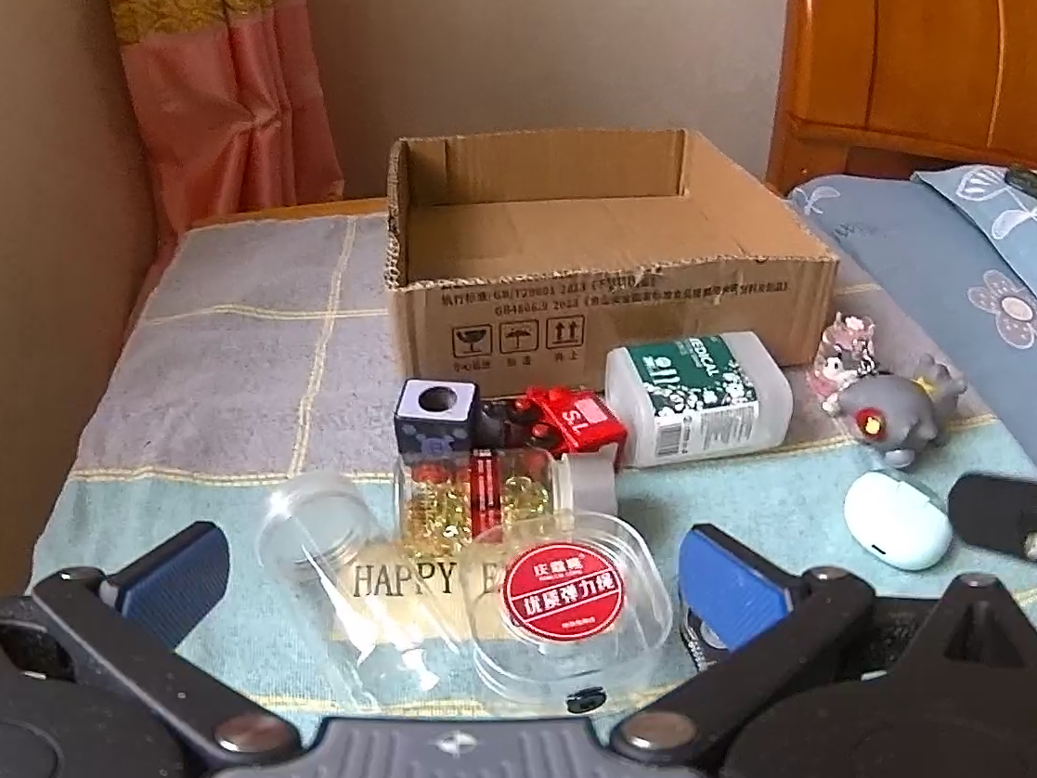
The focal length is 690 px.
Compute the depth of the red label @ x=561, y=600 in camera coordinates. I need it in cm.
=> 23.7 cm
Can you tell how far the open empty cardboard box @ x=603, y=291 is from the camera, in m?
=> 0.345 m
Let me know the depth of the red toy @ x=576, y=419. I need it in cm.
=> 33.2 cm
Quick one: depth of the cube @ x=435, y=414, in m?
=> 0.309 m
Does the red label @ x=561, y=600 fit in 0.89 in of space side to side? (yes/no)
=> no
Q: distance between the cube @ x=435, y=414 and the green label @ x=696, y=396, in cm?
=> 12.5 cm
